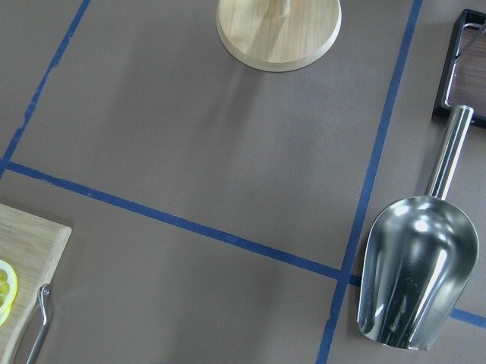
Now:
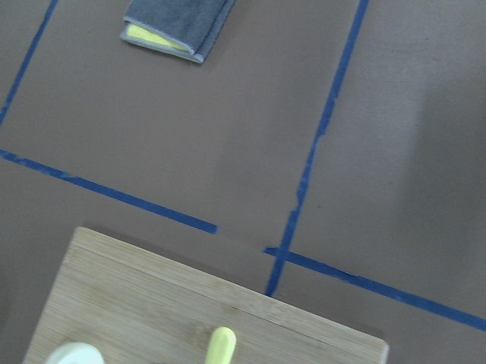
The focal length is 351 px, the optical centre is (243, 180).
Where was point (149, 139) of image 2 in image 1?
out of view
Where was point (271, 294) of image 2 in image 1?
out of view
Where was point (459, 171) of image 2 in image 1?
[153, 97]
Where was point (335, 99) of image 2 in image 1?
[70, 39]
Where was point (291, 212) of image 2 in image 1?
[17, 129]
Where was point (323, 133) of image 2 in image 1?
[55, 65]
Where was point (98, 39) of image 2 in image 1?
out of view
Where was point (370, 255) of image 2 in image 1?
[74, 162]
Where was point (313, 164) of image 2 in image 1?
[42, 90]
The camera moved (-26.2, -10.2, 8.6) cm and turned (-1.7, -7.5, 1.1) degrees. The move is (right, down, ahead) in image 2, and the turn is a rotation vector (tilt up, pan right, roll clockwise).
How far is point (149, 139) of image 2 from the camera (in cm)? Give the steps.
In image 1: out of view, so can't triangulate
Depth by eye ≈ 40.8 cm
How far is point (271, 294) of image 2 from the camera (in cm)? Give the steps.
In image 1: out of view, so can't triangulate
Depth by eye ≈ 34.6 cm
